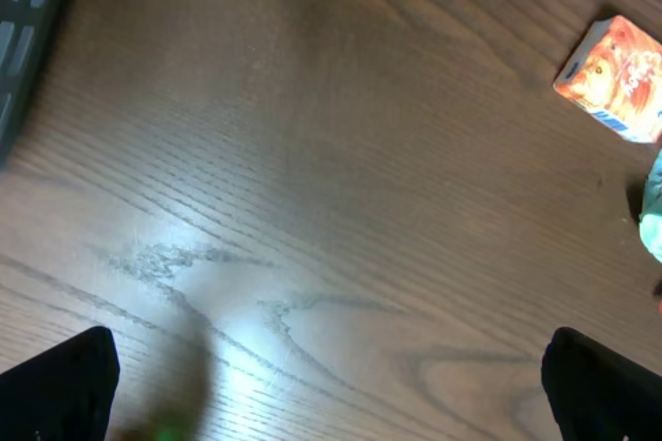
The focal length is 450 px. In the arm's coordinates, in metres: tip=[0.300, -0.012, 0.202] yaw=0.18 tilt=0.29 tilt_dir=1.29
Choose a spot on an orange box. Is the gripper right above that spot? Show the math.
Orange box: at (626, 80)
Spot straight below the gripper: (285, 182)
Error right in the image: about 0.216 m
Error up in the image: about 0.069 m
Image right, in the arm's axes = (cos(yaw), sin(yaw)) = (cos(0.18), sin(0.18)) = (0.984, 0.179)
Image up, in the arm's axes = (-sin(yaw), cos(yaw)) = (-0.179, 0.984)
Move = error right * image right + error up * image up = 0.216 * (0.984, 0.179) + 0.069 * (-0.179, 0.984) = (0.200, 0.107) m
New position = tip + move = (0.300, -0.012) + (0.200, 0.107) = (0.500, 0.095) m
Length of the move = sqrt(0.200^2 + 0.107^2) = 0.227 m
Lined up (within 0.02 m)? 0.227 >= 0.02, so no
